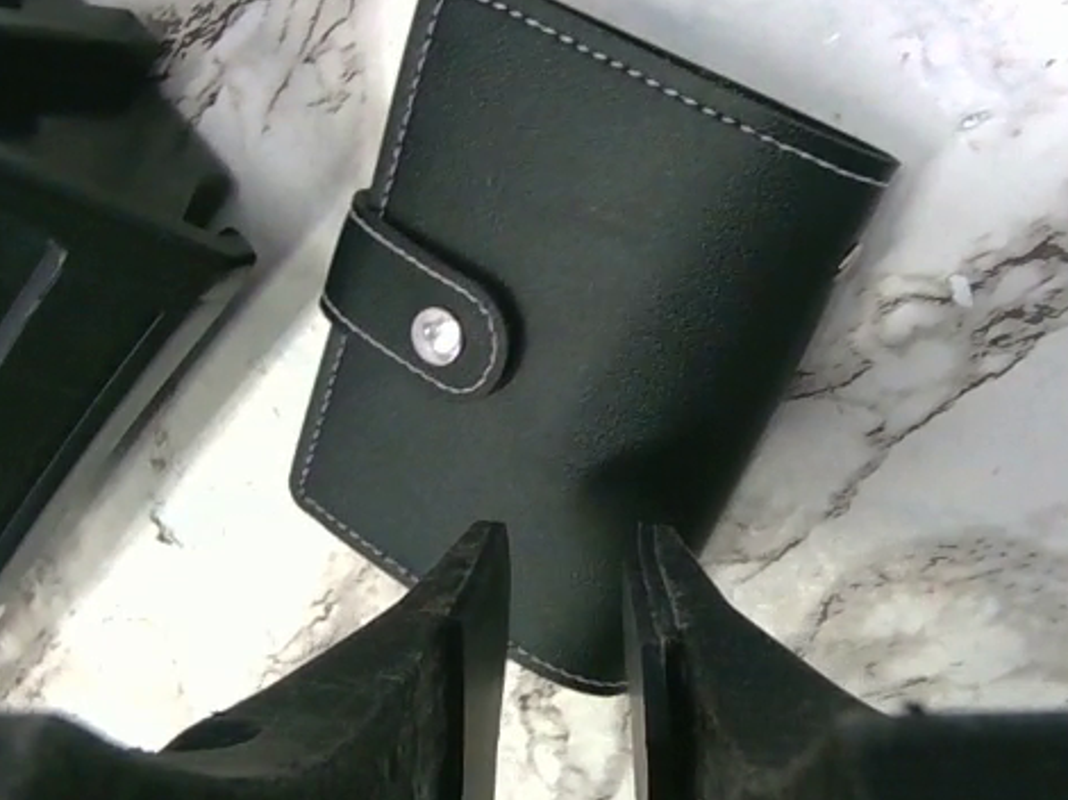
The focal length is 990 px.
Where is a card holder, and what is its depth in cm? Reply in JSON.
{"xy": [610, 214], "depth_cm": 14.6}
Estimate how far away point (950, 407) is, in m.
0.157
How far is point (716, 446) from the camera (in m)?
0.154
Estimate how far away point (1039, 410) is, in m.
0.152
